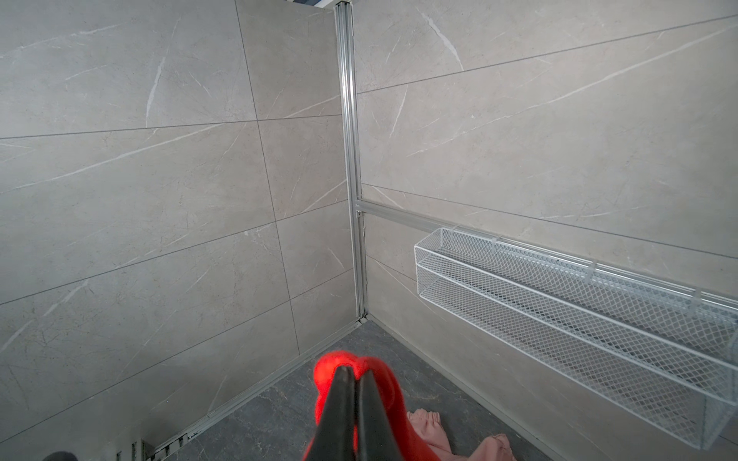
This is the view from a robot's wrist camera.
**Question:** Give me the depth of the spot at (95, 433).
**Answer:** Close to 60 cm.

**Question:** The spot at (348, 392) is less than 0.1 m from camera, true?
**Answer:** yes

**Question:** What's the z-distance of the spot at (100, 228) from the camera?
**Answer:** That's 52 cm.

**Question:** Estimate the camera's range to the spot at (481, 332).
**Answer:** That's 65 cm.

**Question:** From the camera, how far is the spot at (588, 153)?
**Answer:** Depth: 40 cm.

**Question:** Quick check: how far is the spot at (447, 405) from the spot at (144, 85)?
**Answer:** approx 97 cm

